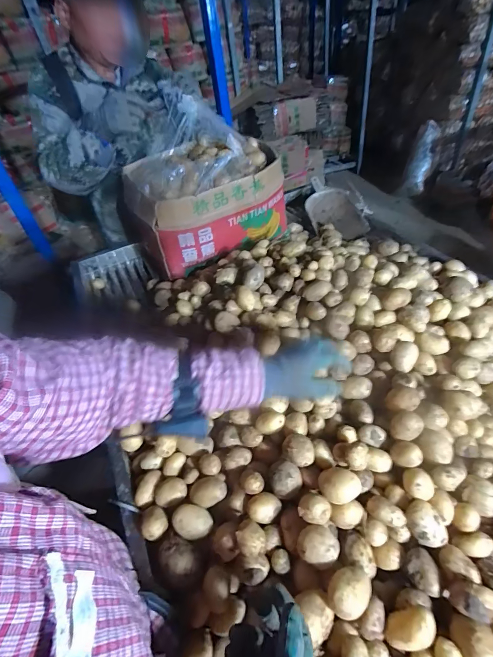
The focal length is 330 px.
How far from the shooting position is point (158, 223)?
868 mm

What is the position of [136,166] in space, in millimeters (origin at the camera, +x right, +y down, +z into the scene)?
(-337, -504, 1004)

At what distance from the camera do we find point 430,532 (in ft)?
1.506

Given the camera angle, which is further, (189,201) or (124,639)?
(189,201)

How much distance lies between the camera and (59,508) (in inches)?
10.22

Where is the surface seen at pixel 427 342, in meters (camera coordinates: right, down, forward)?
(0.364, 0.027, 0.642)

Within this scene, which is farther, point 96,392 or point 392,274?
point 392,274

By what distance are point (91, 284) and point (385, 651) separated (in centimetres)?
115.8

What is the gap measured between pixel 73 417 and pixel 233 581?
1.181 ft

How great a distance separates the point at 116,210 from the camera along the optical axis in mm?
1253

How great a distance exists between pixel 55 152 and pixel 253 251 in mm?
684

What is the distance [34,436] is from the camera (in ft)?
1.023

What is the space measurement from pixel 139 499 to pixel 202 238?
64.3 cm

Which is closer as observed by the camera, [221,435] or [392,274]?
[221,435]

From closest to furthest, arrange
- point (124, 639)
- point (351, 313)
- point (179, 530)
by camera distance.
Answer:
point (124, 639)
point (179, 530)
point (351, 313)

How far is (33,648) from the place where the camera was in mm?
207

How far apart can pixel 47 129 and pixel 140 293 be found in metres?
0.606

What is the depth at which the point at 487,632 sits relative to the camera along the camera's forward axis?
39.2cm

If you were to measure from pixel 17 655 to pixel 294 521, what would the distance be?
385 millimetres

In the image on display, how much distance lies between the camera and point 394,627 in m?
0.406

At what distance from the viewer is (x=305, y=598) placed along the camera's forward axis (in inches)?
16.89

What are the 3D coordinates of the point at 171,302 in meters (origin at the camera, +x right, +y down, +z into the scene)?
(-0.202, -0.073, 0.891)

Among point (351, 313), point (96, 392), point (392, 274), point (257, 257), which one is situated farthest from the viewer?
point (257, 257)
